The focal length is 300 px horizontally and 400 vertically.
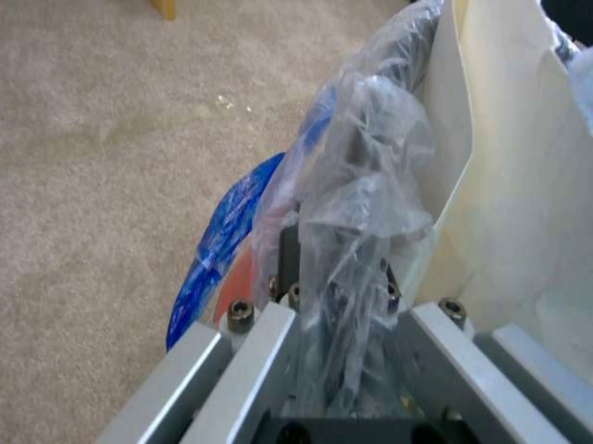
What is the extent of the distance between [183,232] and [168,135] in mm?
169

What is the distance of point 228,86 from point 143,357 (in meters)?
0.48

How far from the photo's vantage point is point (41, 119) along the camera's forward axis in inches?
18.48

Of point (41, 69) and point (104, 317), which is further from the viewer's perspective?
point (41, 69)

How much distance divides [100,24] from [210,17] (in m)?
0.28

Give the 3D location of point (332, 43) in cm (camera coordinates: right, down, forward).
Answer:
(11.7, -43.8, 98.0)

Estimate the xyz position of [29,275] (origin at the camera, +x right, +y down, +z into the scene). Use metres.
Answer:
(-0.314, 0.048, 0.348)

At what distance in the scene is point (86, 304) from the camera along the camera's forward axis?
0.35m

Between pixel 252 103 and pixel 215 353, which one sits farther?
pixel 252 103

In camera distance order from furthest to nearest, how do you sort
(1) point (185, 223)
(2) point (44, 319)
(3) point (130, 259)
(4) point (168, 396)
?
(1) point (185, 223)
(3) point (130, 259)
(2) point (44, 319)
(4) point (168, 396)

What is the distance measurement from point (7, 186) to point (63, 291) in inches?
6.04

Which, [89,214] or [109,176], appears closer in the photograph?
[89,214]

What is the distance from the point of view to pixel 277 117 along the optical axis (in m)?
0.67

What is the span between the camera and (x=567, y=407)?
62mm

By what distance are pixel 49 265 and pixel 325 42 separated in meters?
0.86

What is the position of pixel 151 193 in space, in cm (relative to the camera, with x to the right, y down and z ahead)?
(-22.4, -3.3, 46.0)

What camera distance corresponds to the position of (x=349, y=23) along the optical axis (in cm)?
113.8

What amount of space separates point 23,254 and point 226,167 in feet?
0.96

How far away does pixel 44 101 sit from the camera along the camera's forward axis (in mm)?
489

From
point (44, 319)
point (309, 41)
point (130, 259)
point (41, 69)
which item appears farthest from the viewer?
point (309, 41)

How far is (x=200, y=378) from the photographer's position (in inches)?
2.87

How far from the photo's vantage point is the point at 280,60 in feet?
2.67

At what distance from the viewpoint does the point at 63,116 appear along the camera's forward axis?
48.5cm
